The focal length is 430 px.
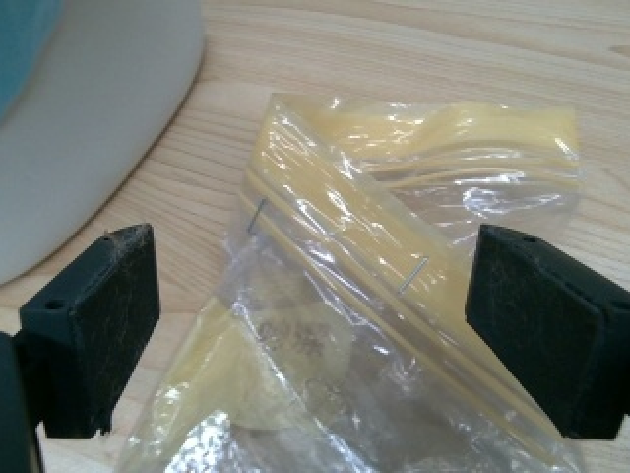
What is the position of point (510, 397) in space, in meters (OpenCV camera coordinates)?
(0.045, 0.037, 0.103)

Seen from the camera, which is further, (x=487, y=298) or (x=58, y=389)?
(x=487, y=298)

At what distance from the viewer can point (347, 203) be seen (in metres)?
0.117

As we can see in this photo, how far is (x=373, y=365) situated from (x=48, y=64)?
4.78 inches

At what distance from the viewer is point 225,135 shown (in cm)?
17.6

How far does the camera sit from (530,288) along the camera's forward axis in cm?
8.1

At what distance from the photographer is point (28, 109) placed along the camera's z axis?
114 millimetres

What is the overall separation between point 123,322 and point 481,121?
12.7 centimetres

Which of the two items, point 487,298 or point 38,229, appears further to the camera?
point 38,229

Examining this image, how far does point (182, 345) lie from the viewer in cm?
13.6

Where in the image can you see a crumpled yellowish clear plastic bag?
(375, 296)

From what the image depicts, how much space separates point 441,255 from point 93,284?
79 mm

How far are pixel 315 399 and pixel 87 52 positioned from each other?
124 millimetres

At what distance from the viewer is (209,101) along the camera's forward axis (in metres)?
0.186

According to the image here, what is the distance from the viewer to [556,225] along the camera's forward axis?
0.141m

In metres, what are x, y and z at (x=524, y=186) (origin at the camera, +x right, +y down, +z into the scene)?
(0.062, -0.015, 0.133)

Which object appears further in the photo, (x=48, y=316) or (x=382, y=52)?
(x=382, y=52)

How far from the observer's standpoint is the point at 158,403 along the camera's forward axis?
0.421 feet
